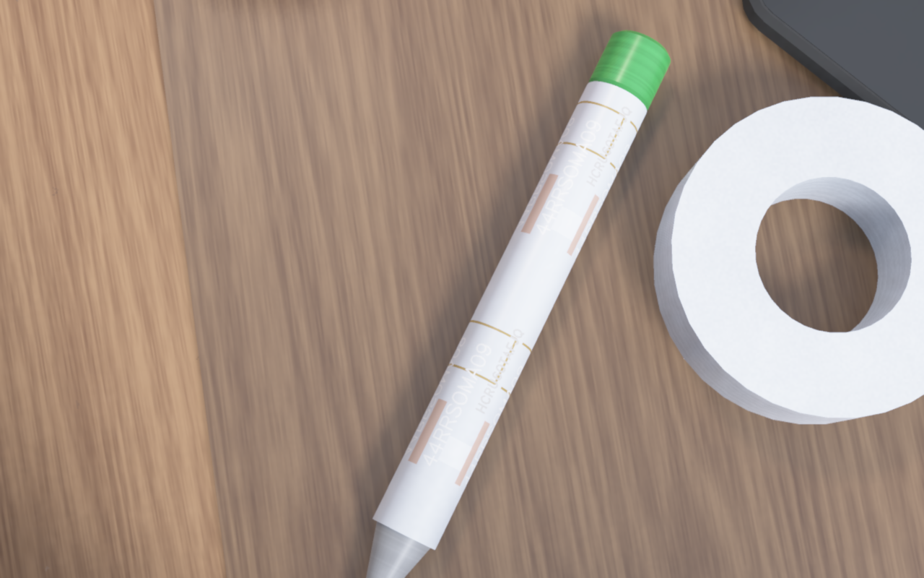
Where along the depth axis is the marker at 515,304, counting from the camera?
Close to 0.271 metres.

At what distance from the camera does the point at 250,488 appear?
0.276 metres from the camera.

Depth to the point at 21,422, please.
Roughly 0.277 metres.

Please report the distance between the lens and the point at 585,353.
It's roughly 0.284 metres from the lens.

depth of the point at 895,186
Maybe 0.274 metres.

